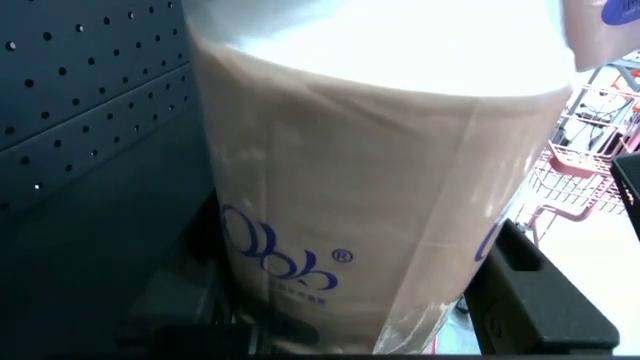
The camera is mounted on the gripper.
I'd like to know the distance between the spot at [39, 335] and the spot at [65, 252]. (Unit: inches) Just the number.
Answer: 2.4
How far back from the lens is the spot at [83, 104] (inches)? Just the number.
Answer: 10.9
How far off is the spot at [39, 335] from whoever took this picture (inches)? Just the number.
Answer: 7.4
Work out how far the spot at [58, 312] is from the camera's viewpoint. (Unit: inches) Just the number.
Answer: 7.9
Is the spot at [91, 74] nearer to the camera than the spot at [65, 252], or the other way round?
Answer: spot at [65, 252]
